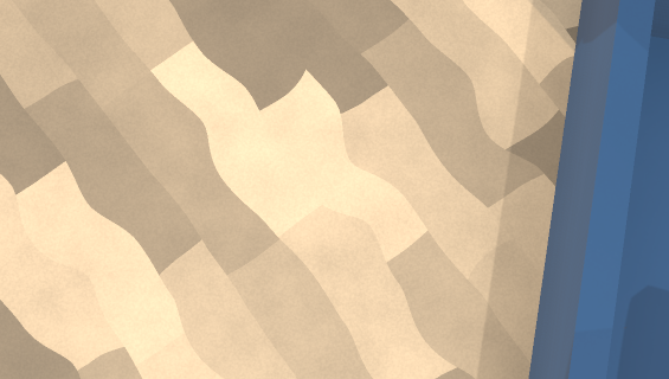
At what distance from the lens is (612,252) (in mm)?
461

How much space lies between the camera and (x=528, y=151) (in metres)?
0.545

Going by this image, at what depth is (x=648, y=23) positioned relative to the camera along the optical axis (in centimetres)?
47.8

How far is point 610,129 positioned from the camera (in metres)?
0.469

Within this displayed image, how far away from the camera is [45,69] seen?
0.544 meters

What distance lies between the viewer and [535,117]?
1.797ft

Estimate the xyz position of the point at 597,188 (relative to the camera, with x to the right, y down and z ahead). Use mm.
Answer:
(72, 0, 465)

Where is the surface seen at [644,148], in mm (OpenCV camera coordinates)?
(99, -13, 544)

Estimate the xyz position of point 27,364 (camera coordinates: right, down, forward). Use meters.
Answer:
(-0.095, 0.054, 0.520)

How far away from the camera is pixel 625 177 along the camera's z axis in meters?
0.466

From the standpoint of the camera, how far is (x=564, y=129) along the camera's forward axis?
0.546 meters

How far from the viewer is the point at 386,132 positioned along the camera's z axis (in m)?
0.544
